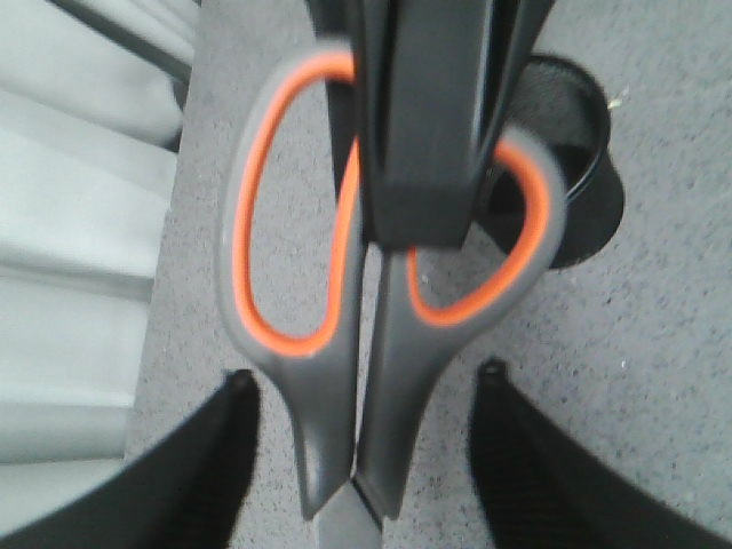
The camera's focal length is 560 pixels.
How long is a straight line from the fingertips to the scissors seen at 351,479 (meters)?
I'd put it at 0.013m.
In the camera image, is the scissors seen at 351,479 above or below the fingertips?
In the camera image, the scissors seen at 351,479 is below the fingertips.
